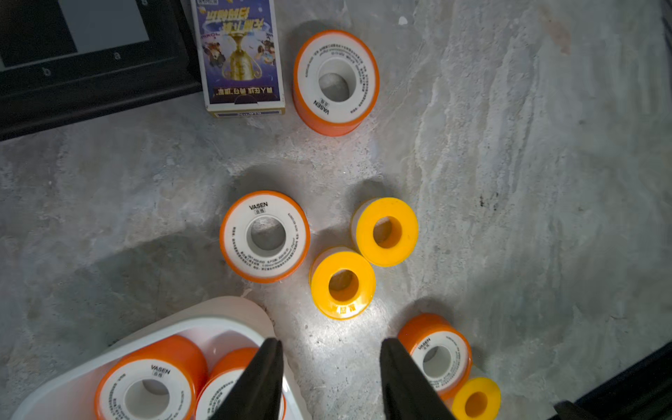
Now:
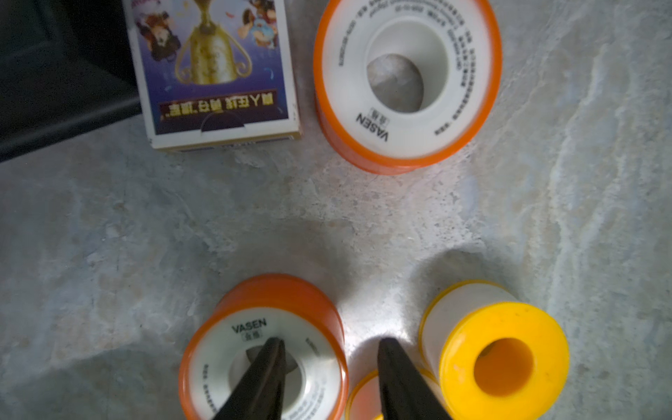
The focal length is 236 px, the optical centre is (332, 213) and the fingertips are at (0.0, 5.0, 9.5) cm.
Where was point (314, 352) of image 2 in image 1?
[292, 221]
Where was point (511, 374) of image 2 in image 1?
[392, 237]
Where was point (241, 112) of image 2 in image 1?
[255, 96]
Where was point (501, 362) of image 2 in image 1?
[387, 232]
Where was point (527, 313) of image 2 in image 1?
[397, 203]
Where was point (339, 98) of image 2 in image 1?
[305, 92]
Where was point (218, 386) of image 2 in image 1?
[240, 239]
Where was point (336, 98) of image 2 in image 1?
[304, 92]
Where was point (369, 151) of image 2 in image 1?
[320, 118]
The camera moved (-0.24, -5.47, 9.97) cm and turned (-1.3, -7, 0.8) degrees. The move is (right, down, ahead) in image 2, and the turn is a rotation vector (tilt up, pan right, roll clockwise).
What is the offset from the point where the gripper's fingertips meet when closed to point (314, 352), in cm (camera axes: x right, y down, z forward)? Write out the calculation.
In image 1: (292, 221)
Lens distortion: small
Without the rotation = (292, 221) rotated by (1.3, 7, -0.8) degrees = (321, 216)
Disparity in y = 216 − 352 = -136 px
Pixels from centre = 216 − 213 = 3 px
Depth = (focal length × move down − pixels from centre × move ahead) ÷ disparity = (236 × (-5.47) − 3 × 9.97) ÷ (-136) = (-1290.92 − 29.91) ÷ (-136) = -1320.83 ÷ (-136) = 9.7 cm
Right of the camera ≈ -0.7 cm
Down from the camera ≈ 5.4 cm
Offset = (right, down, depth) − fingertips = (-0.7, 5.4, 9.7) − (0.0, 5.0, 9.5) = (-0.7, 0.4, 0.2) cm
Between the fingers? yes
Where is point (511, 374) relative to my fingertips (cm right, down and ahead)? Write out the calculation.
In image 1: (392, 237)
Lens distortion: small
Without the rotation = (392, 237) rotated by (1.3, 7, -0.8) degrees = (424, 231)
Disparity in y = 231 − 374 = -143 px
Pixels from centre = 231 − 213 = 18 px
Depth = (focal length × move down − pixels from centre × move ahead) ÷ disparity = (236 × (-5.47) − 18 × 9.97) ÷ (-143) = (-1290.92 − 179.46) ÷ (-143) = -1470.38 ÷ (-143) = 10.3 cm
Right of the camera ≈ 7.9 cm
Down from the camera ≈ 6.6 cm
Offset = (right, down, depth) − fingertips = (7.9, 6.6, 10.3) − (0.0, 5.0, 9.5) = (7.9, 1.6, 0.8) cm
Between the fingers? no
